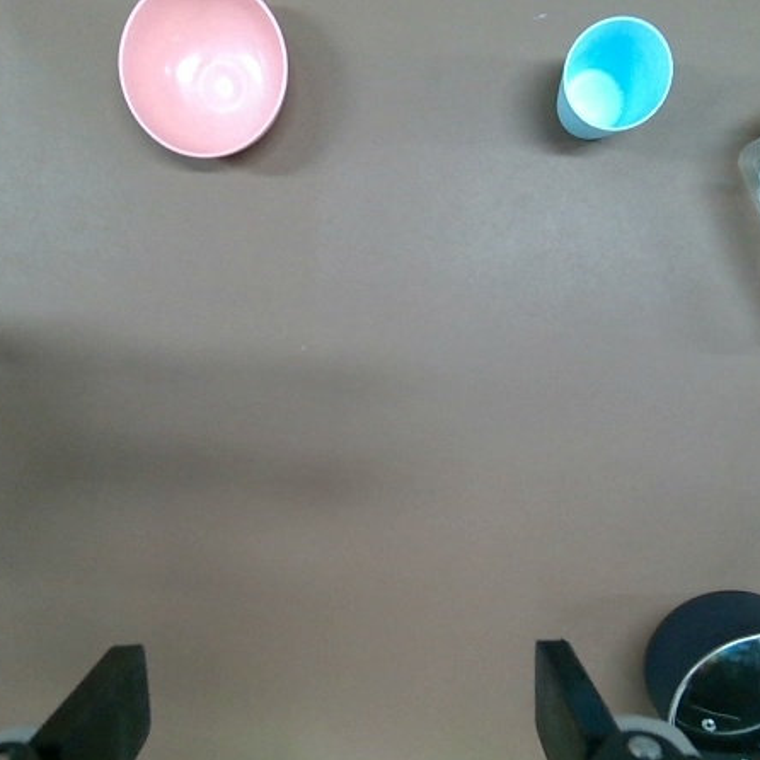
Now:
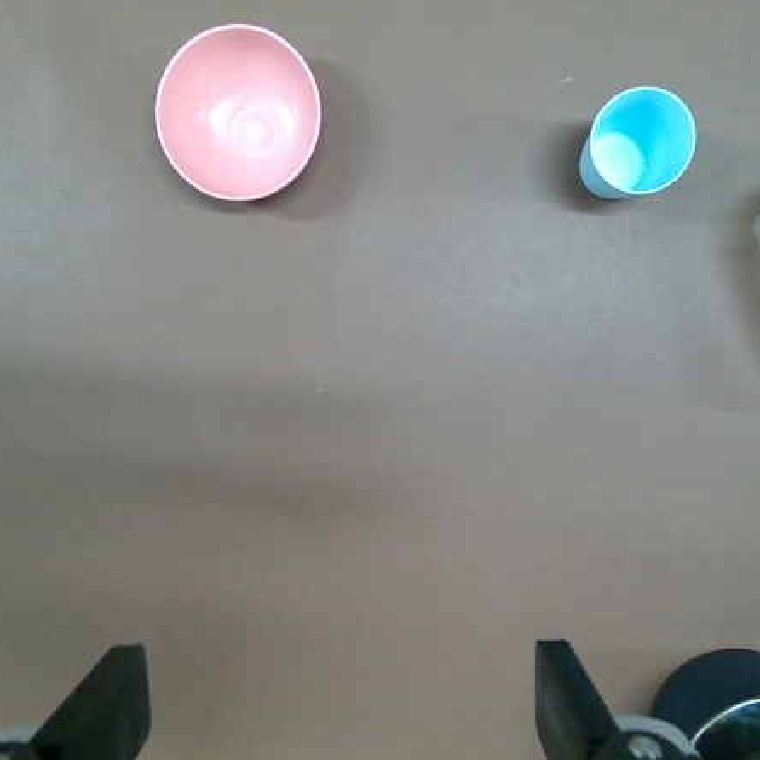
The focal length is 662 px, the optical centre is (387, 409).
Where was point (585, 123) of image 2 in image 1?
[560, 60]
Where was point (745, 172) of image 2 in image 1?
[728, 105]
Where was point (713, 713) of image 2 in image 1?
[704, 652]
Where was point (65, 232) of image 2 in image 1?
[39, 199]
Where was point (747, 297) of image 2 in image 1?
[732, 235]
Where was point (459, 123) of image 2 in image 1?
[431, 67]
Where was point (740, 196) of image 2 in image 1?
[723, 130]
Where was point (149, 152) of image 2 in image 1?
[117, 113]
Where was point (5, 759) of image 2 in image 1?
on the gripper
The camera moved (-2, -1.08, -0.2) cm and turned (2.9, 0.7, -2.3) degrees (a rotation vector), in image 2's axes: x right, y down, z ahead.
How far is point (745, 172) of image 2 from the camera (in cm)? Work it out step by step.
In image 1: (728, 105)
Lens distortion: small
Corrected for the turn = (728, 105) rotated by (-2.9, -0.7, 2.3) degrees = (722, 160)
Disparity in x = 722 - 745 = -23 px
Pixels from centre = 722 - 387 = 335 px
Depth = (focal length · move right - pixels from centre · move ahead) / disparity = (662 · (-2) - 335 · (-0.2)) / (-23) = (-1324 - (-67)) / (-23) = -1257 / (-23) = 54.7 cm
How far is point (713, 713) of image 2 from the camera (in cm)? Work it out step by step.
In image 1: (704, 652)
Lens distortion: small
Corrected for the turn = (704, 652) rotated by (-2.9, -0.7, 2.3) degrees = (690, 702)
Disparity in x = 690 - 713 = -23 px
Pixels from centre = 690 - 387 = 303 px
Depth = (focal length · move right - pixels from centre · move ahead) / disparity = (662 · (-2) - 303 · (-0.2)) / (-23) = (-1324 - (-60.6)) / (-23) = -1263.4 / (-23) = 54.9 cm
